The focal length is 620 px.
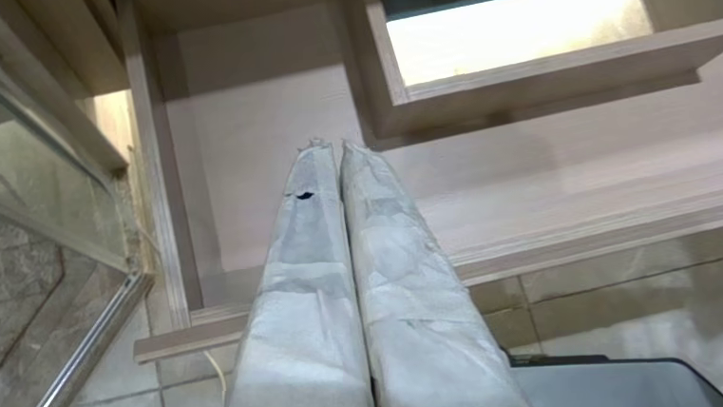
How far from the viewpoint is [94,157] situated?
0.821 m

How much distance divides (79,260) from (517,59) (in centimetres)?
69.7

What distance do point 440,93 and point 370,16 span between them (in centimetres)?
11.4

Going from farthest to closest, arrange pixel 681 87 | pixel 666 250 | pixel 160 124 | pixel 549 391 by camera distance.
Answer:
1. pixel 666 250
2. pixel 681 87
3. pixel 549 391
4. pixel 160 124

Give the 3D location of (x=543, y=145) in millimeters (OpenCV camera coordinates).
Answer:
(218, -70, 781)

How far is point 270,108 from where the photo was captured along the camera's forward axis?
29.27 inches

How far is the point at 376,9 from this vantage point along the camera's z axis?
2.185 feet

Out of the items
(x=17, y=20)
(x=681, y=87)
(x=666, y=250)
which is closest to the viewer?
(x=17, y=20)

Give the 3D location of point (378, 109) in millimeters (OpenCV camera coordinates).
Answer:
(17, -108, 720)

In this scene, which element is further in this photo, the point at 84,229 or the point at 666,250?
the point at 666,250

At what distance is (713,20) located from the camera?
0.750 metres

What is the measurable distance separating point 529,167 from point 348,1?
0.977ft

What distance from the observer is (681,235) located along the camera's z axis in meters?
0.556

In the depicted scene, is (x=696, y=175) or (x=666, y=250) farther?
(x=666, y=250)

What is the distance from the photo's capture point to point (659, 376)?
74.7 centimetres

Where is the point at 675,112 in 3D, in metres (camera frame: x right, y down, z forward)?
(0.383, -0.112, 0.813)

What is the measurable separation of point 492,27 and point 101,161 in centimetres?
57.9

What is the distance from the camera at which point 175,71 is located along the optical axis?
2.418 feet

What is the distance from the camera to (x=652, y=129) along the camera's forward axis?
80.4 cm

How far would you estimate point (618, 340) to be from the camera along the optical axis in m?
0.995

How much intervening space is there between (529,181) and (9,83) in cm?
58.9

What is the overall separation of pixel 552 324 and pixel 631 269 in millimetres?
156

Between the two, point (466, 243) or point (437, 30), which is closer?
point (466, 243)
